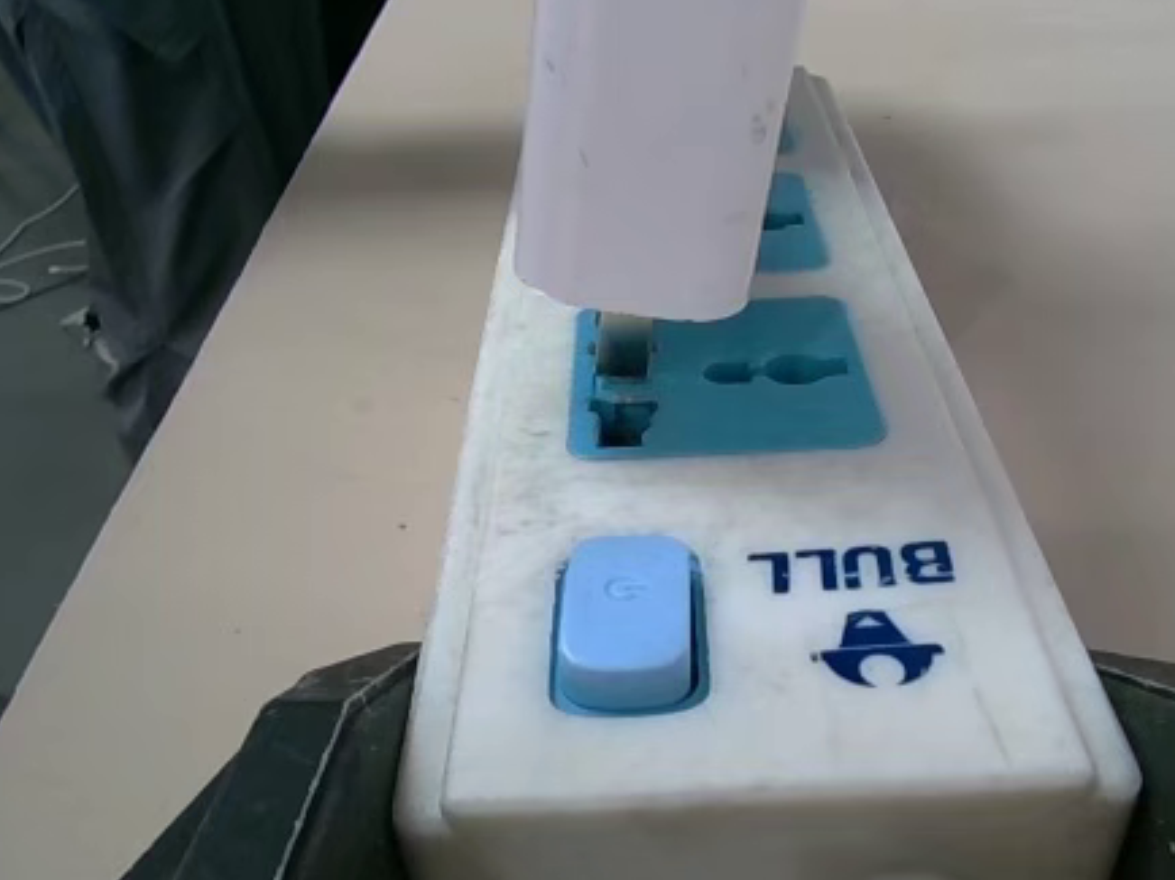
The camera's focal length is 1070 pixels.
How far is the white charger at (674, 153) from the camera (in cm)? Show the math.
True size: about 2.1 cm
Opposite edges: (522, 149), (774, 157)
Size in pixels = sqrt((774 - 522)^2 + (157 - 149)^2) = 252 px
Depth = focal length * true size / size in pixels = 1070 * 2.1 / 252 = 8.9 cm
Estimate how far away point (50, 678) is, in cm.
14.4
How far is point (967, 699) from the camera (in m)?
0.080
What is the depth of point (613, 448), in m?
0.105
